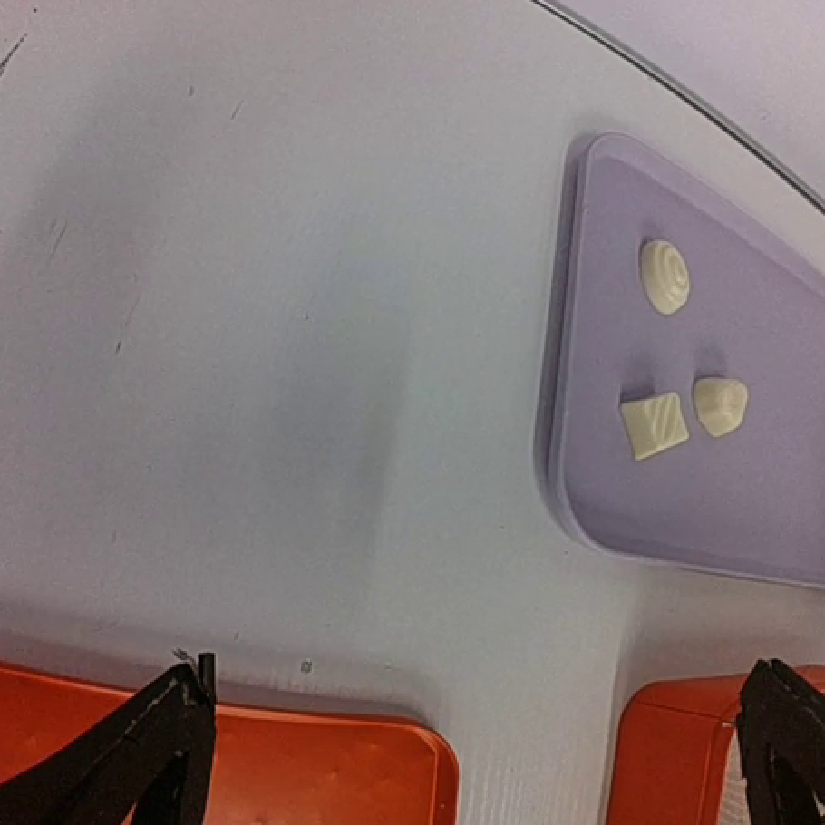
lavender tray position in the image:
(786, 512)
